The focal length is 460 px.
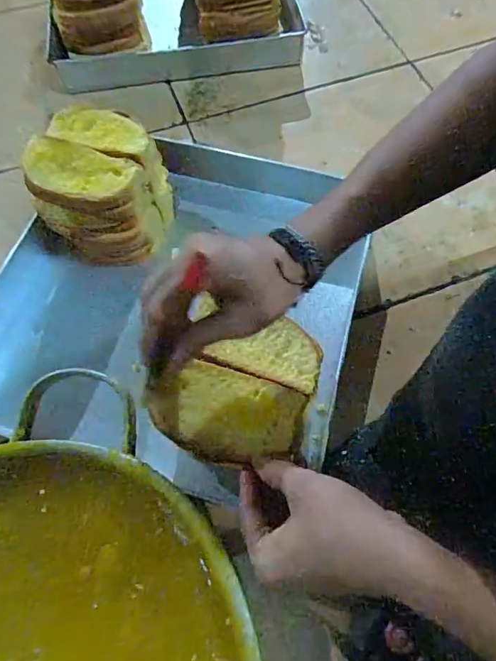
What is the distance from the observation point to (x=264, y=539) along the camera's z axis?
0.31 metres

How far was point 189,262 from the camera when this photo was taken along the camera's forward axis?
0.30 m

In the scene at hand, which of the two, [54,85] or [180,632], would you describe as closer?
[180,632]

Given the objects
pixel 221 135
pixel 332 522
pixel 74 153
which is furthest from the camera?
pixel 221 135

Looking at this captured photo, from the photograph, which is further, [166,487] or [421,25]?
[421,25]

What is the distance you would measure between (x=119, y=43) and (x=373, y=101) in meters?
0.44

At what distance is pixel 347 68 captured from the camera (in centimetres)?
74.9

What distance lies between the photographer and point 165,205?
0.58 meters

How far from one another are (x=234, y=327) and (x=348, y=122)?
0.55 metres

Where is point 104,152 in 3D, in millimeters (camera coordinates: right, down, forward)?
(-158, -197, 494)

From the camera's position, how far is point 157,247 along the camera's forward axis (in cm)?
59.8

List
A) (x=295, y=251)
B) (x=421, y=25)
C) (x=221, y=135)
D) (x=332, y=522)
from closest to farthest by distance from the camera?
(x=332, y=522) → (x=295, y=251) → (x=221, y=135) → (x=421, y=25)

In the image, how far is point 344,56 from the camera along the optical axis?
2.492 ft

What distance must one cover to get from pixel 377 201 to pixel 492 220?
36.8cm

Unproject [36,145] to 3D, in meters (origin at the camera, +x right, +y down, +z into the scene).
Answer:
(-0.229, -0.200, 0.486)

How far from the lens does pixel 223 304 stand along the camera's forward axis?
0.31m

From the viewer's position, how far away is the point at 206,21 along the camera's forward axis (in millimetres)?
717

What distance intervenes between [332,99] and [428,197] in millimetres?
479

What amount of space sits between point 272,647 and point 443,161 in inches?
17.74

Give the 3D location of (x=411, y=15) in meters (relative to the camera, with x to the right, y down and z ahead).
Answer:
(0.294, -0.566, 0.783)

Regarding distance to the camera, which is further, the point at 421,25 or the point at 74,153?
the point at 421,25

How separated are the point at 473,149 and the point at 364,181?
0.08m

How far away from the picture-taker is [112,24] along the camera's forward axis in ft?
2.34
